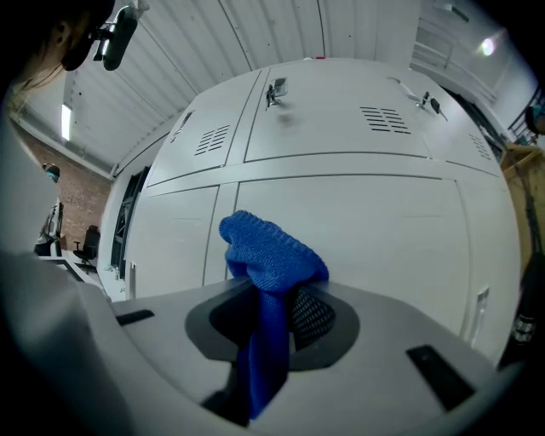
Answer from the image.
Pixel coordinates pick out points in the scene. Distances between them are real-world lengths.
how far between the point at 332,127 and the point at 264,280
It comes to 7.7 inches.
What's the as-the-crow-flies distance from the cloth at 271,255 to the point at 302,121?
Estimated: 7.4 inches.
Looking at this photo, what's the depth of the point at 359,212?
The point at 359,212 sits about 4.3 inches away.
